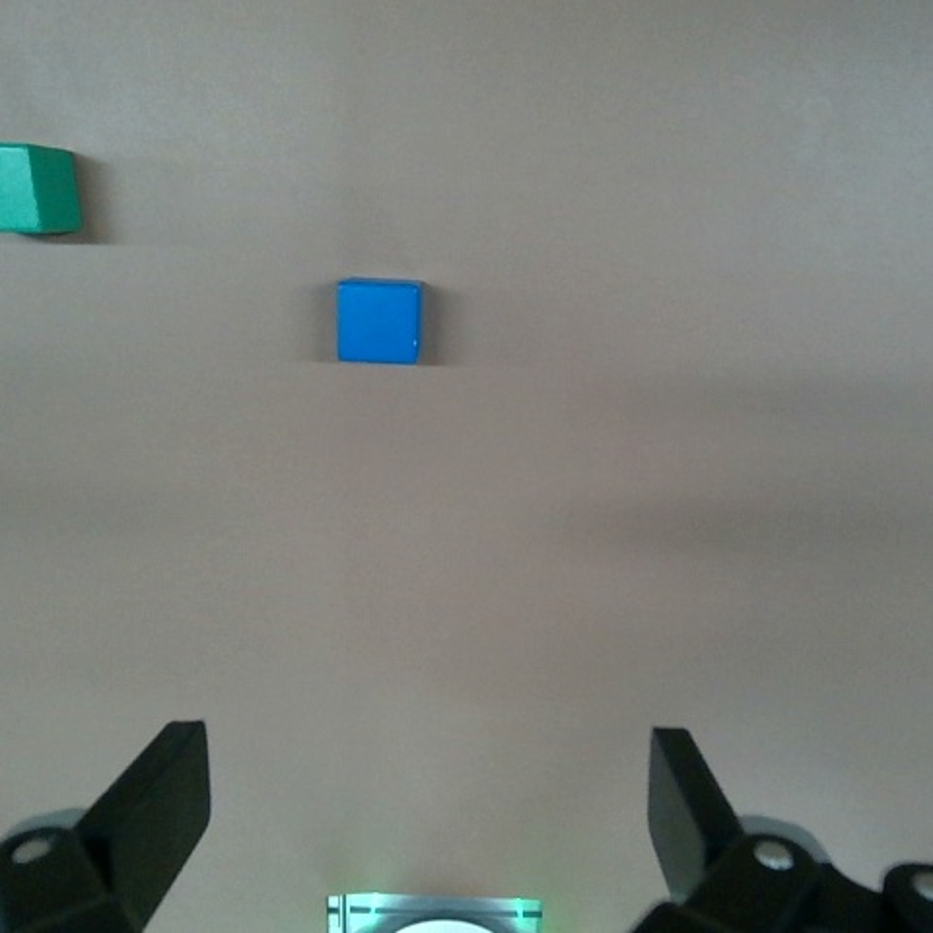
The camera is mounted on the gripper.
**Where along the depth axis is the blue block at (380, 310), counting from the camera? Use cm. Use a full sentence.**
Looking through the camera, the blue block at (380, 310) is about 47.1cm away.

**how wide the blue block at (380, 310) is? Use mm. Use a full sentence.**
From the image, the width of the blue block at (380, 310) is estimated at 50mm.

